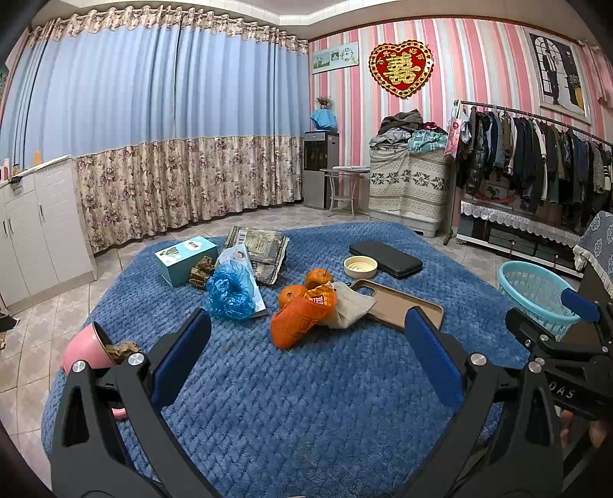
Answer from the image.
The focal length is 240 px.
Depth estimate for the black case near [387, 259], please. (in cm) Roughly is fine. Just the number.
44
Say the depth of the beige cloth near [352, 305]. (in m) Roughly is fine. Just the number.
0.30
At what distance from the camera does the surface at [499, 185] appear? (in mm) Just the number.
1755
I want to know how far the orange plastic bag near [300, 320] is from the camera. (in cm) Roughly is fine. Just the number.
26
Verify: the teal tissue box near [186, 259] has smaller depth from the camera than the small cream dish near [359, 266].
Yes
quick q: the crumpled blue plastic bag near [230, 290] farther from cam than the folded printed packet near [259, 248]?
No
